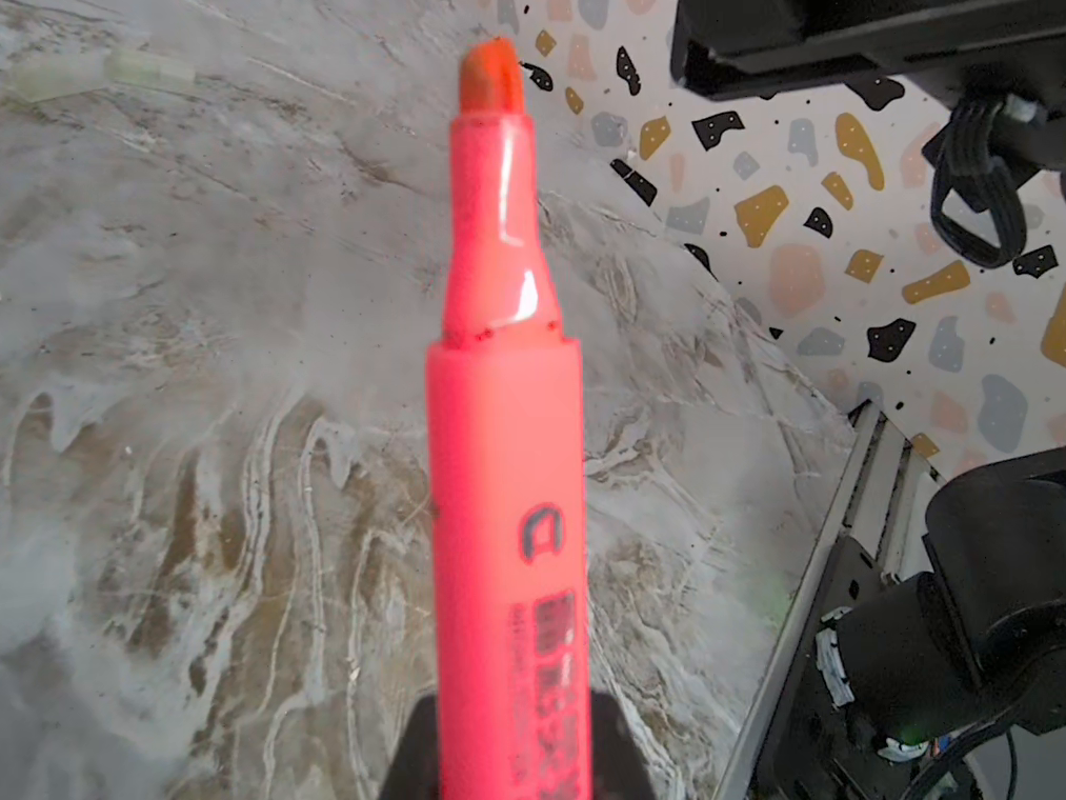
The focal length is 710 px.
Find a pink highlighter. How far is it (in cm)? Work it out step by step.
Position in the image: (502, 362)
Endpoints: (430, 474), (582, 470)
Apparent span = sqrt((582 - 430)^2 + (474 - 470)^2) = 152 px
Actual span: about 1.4 cm
Distance from the camera = focal length * actual span / apparent span = 710 * 1.4 / 152 = 6.5 cm
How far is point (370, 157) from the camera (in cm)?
42.9
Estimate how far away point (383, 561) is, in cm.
26.9
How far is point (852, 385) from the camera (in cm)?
65.0
